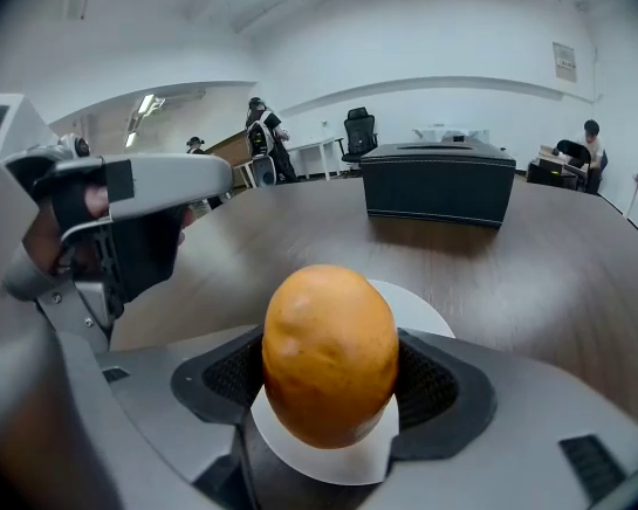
### Where along the depth axis is the black box @ <439, 181>, counting from the camera? In centimeters, please. Round it. Tell me briefly.
Looks like 20 cm.

### Where along the depth axis is the point at <340, 125>, counting from the camera? In centimeters, please. Round it. Tell me briefly.
Looks like 282 cm.

### Where along the depth axis is the point at <248, 98>, counting from the camera? In centimeters, please. Round it. Tell me briefly.
Looks like 305 cm.

